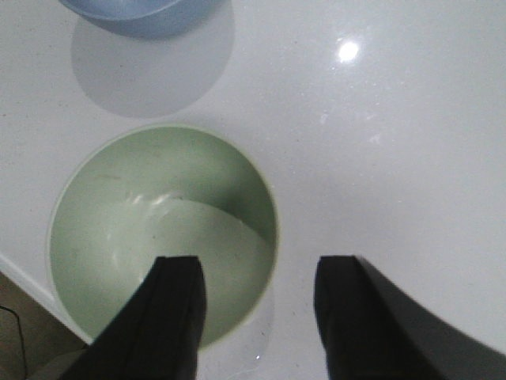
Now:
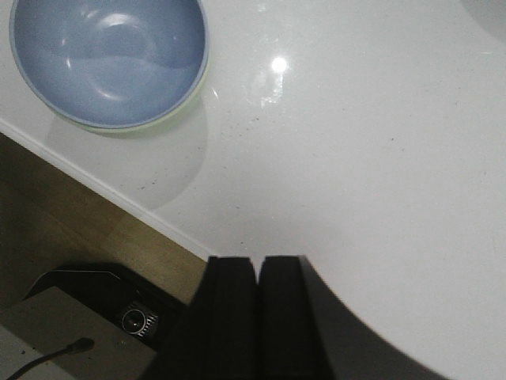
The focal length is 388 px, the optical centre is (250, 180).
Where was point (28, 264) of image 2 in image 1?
hidden
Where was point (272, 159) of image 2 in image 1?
hidden
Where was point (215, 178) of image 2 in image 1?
out of view
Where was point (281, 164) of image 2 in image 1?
hidden
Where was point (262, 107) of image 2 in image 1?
hidden
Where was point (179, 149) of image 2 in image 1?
[240, 337]
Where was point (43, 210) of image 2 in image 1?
hidden
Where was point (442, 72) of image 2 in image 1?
out of view
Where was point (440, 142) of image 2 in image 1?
out of view
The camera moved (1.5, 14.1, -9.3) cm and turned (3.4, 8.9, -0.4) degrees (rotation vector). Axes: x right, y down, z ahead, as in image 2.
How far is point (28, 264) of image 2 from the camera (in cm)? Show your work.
In image 1: hidden, so can't triangulate
Estimated depth ≈ 101.9 cm
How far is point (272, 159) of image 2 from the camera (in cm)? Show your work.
In image 1: hidden, so can't triangulate
Estimated depth ≈ 33.1 cm
